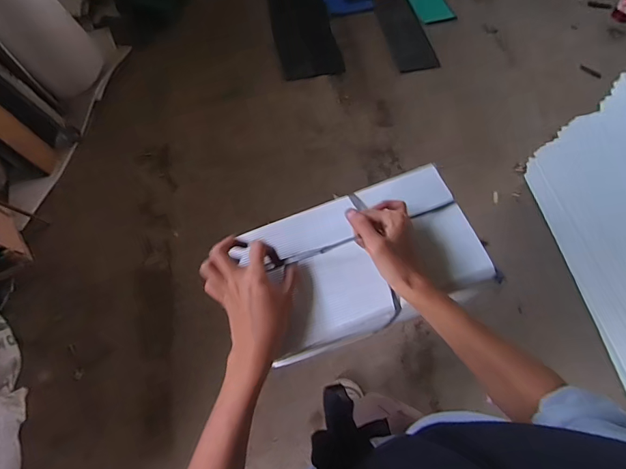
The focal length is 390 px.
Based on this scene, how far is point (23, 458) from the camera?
115.0 cm

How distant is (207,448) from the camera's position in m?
0.365

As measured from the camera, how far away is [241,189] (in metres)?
1.594

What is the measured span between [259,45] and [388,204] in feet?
5.273

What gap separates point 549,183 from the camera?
1.493 m

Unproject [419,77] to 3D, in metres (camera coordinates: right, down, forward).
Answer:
(0.483, -0.714, 1.790)

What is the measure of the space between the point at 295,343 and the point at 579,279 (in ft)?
4.590

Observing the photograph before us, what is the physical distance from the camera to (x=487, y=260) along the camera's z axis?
452 mm

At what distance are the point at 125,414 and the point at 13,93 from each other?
4.031ft

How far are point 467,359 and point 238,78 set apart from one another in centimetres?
165.8

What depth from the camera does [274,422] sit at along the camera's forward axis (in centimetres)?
126.9

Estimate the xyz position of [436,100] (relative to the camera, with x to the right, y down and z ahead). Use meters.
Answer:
(0.551, -0.598, 1.759)

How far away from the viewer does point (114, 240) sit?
1.430 metres

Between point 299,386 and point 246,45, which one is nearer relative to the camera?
point 299,386

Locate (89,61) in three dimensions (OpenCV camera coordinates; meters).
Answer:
(-0.993, -0.770, 1.752)

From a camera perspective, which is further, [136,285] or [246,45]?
[246,45]

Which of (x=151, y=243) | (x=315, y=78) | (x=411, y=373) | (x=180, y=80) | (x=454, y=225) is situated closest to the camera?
(x=454, y=225)

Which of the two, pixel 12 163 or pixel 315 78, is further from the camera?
pixel 315 78

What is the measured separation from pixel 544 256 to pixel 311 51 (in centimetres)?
138.4

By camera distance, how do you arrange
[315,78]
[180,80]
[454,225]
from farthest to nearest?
[315,78], [180,80], [454,225]

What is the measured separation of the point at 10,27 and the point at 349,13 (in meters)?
1.586

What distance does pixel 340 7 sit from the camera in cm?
220.8

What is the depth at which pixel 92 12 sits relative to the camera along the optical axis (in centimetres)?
208.7
